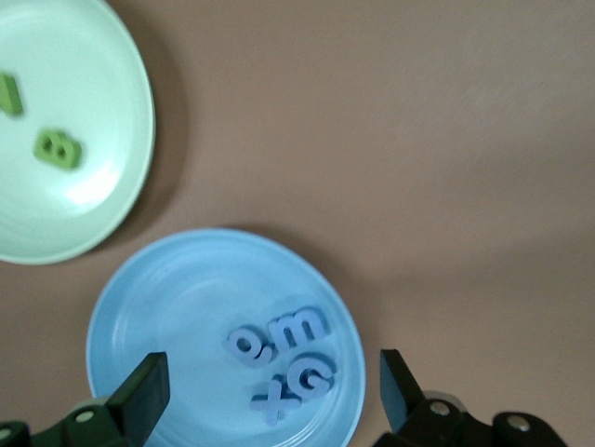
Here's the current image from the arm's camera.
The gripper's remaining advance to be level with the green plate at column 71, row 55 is 0.117 meters.
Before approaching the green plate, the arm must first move 0.154 meters left and 0.171 meters up.
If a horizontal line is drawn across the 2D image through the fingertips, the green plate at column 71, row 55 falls above it.
